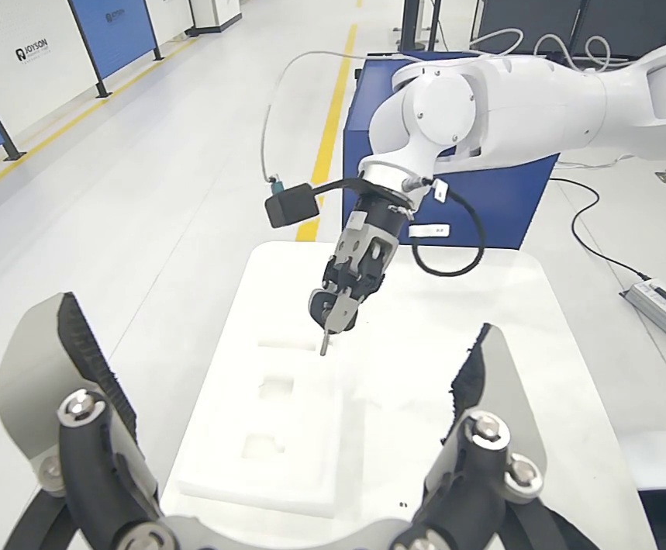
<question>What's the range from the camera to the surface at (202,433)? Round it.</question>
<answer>It's roughly 47 centimetres from the lens.</answer>
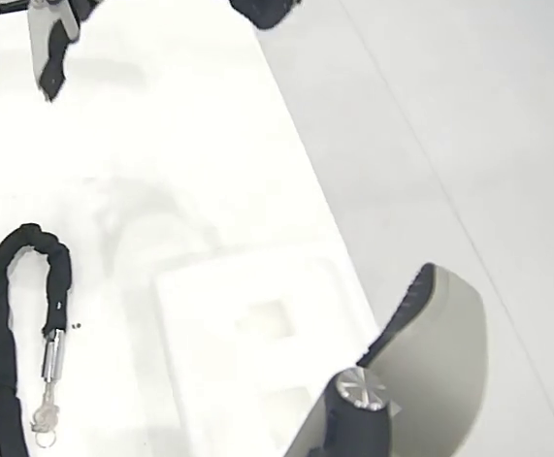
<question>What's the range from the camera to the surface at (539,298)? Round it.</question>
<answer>It's roughly 139 centimetres from the lens.</answer>
